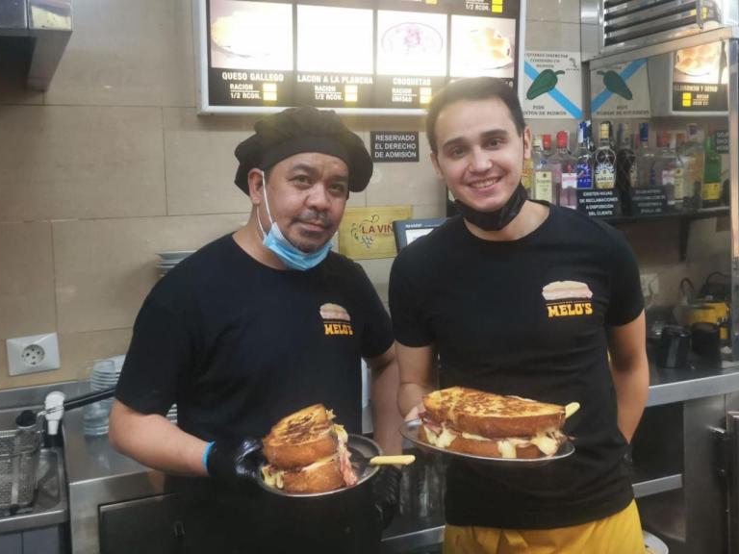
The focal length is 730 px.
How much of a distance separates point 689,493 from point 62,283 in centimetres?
202

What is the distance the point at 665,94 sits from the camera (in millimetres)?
2568

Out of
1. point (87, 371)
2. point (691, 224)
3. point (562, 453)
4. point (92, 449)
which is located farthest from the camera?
point (691, 224)

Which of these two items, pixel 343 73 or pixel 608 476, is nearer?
pixel 608 476

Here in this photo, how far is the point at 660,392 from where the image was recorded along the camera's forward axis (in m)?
2.19

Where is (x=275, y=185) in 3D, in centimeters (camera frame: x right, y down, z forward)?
(-19, -18, 144)

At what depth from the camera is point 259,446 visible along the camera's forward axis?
1.25 meters

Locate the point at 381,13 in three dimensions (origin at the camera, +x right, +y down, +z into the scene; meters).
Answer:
(0.04, -0.87, 2.41)

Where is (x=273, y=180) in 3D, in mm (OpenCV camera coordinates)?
(-190, -192, 1441)

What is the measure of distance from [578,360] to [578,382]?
0.14ft

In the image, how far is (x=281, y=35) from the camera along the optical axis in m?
2.29

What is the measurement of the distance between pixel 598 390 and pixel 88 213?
59.7 inches

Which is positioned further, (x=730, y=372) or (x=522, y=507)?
(x=730, y=372)

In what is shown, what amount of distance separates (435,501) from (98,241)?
1.25 meters

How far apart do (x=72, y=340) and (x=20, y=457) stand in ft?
1.67

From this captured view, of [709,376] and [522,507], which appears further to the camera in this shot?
[709,376]

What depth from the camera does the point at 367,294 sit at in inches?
62.8

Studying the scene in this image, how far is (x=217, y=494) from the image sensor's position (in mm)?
1516

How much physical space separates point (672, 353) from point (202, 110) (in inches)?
66.0

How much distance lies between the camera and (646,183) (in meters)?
2.62

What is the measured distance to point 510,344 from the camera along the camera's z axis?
1.40 meters

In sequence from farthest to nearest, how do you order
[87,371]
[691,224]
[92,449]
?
[691,224], [87,371], [92,449]

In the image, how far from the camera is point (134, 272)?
2.21 m
